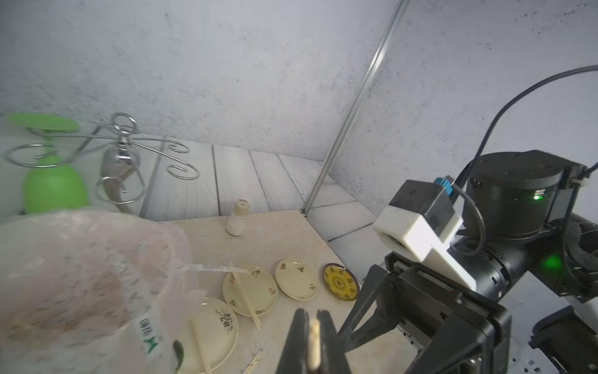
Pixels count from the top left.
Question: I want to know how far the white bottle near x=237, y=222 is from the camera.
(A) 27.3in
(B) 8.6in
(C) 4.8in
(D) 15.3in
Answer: (A)

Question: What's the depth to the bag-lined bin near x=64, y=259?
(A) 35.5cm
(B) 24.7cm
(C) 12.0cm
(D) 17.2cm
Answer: (B)

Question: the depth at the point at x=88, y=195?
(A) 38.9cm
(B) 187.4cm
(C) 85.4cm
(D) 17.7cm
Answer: (A)

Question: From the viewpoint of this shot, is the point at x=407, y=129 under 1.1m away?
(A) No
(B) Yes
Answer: (B)

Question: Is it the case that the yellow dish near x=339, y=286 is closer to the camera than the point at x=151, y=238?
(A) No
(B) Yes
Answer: (A)

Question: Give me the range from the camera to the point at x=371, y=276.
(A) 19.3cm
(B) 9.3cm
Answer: (A)

